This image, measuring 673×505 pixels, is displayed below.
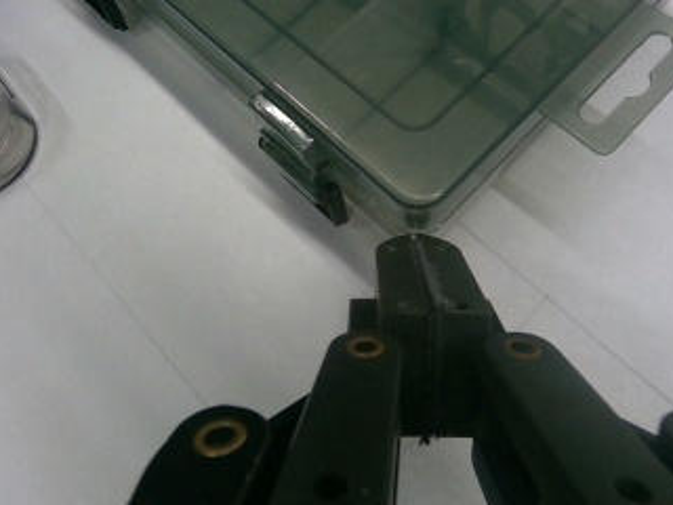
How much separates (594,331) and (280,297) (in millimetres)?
93

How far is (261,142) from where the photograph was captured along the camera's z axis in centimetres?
12.6

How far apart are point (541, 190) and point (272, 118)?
8.5 centimetres

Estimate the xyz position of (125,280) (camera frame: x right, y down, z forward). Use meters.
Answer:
(-0.069, 0.009, 0.155)

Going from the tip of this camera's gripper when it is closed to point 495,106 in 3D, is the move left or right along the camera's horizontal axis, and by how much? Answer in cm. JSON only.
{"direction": "right", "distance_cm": 1.7}

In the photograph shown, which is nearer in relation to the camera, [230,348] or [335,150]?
[335,150]

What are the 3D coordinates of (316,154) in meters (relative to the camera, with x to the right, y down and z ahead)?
(-0.005, -0.024, 0.111)

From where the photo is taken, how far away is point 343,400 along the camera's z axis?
0.196 feet

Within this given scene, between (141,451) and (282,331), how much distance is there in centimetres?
5.4

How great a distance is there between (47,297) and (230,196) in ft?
0.226

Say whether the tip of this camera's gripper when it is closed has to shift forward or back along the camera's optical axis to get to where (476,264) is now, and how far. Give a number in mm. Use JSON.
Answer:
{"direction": "forward", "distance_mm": 24}

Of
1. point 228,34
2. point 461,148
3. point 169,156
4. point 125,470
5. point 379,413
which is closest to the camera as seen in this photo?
point 379,413

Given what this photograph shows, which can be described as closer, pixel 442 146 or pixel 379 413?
pixel 379 413

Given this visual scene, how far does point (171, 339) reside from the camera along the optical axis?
146 mm

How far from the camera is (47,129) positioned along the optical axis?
0.177 meters

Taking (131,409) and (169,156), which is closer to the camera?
(131,409)

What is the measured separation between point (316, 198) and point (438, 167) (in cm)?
4.0

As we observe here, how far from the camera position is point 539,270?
0.433 feet

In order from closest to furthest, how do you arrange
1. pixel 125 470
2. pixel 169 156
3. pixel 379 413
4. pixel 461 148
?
pixel 379 413, pixel 461 148, pixel 125 470, pixel 169 156

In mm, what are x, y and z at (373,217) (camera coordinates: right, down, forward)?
(12, -11, 142)

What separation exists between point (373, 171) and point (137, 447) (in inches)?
4.27

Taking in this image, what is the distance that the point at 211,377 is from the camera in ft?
0.463

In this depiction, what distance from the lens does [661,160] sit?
134mm

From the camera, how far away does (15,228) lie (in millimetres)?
167

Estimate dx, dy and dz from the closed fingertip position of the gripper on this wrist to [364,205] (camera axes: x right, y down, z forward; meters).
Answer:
(-0.009, -0.020, 0.021)

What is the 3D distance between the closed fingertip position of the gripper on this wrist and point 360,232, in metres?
0.037

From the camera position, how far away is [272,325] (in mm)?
142
